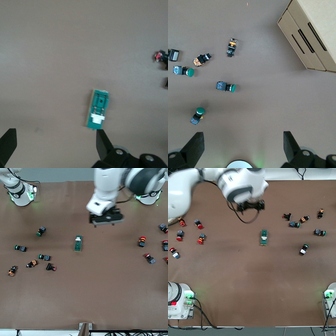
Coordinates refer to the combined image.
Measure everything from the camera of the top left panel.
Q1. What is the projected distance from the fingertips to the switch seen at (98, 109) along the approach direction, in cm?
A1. approximately 23.8 cm

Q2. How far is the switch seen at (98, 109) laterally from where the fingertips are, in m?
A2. 0.111 m right

